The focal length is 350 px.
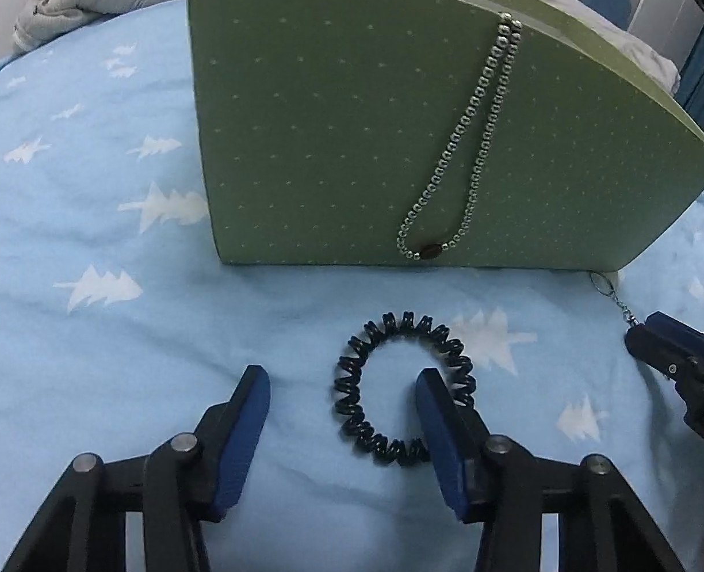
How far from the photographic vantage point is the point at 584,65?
0.075m

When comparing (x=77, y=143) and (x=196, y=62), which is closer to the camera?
(x=196, y=62)

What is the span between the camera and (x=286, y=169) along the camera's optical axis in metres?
0.101

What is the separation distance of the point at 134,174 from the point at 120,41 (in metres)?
0.301

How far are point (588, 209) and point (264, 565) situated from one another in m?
0.184

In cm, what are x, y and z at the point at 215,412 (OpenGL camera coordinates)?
(-3.8, -3.6, -9.0)

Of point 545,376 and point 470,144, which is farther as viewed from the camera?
point 545,376

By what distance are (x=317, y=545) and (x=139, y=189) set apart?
0.175 meters

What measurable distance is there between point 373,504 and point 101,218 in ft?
0.563

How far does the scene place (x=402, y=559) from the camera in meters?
0.088

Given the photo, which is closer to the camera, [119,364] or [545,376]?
[119,364]

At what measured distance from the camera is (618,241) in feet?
0.501

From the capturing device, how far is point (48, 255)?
124mm

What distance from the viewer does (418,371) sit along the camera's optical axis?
0.411 feet

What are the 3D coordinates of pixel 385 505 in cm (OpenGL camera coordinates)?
(1.1, -7.1, -9.8)

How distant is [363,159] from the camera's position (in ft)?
0.334

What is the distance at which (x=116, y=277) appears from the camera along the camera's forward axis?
126 mm

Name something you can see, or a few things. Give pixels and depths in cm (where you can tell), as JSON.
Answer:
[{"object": "green box", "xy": [351, 128], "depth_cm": 9.2}, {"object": "black spiral hair tie", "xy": [351, 385]}, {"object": "silver bead chain", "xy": [451, 149]}]
